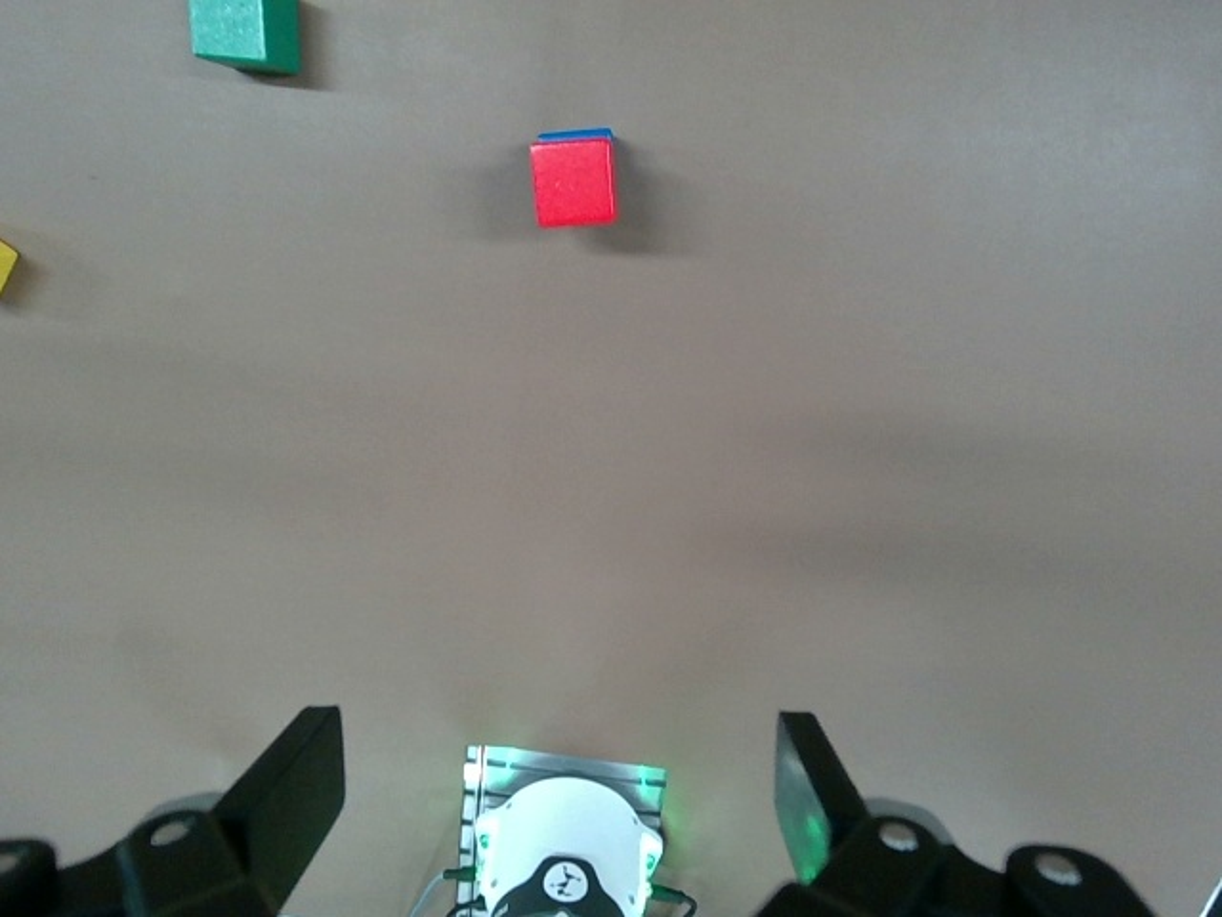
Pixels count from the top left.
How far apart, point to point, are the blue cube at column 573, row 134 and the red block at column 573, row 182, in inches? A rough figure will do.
2
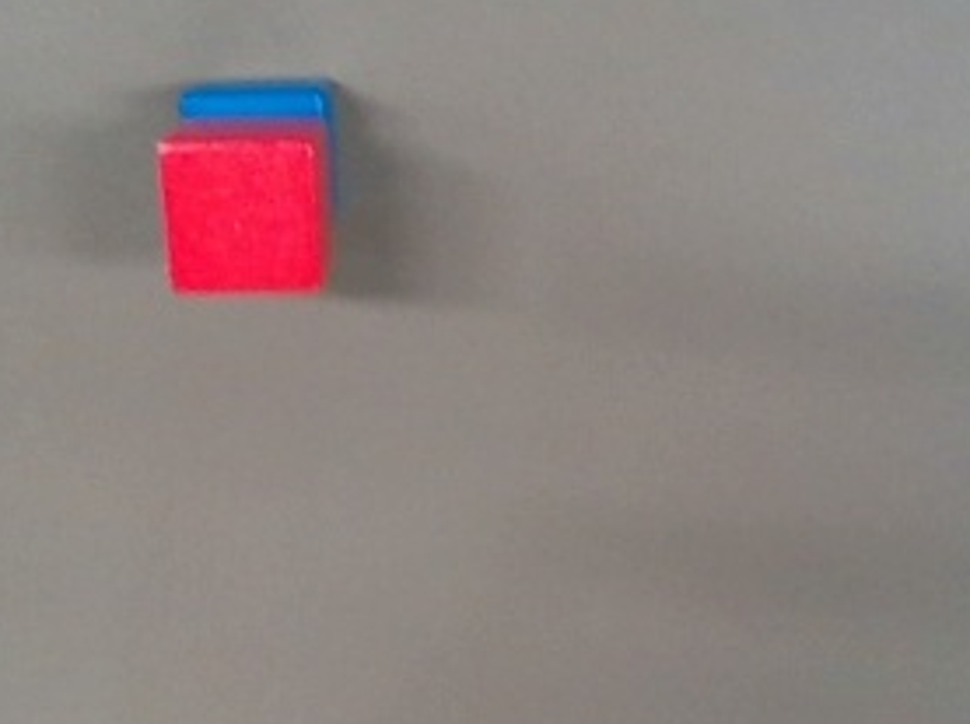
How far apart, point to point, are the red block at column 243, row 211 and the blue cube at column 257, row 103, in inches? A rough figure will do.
2
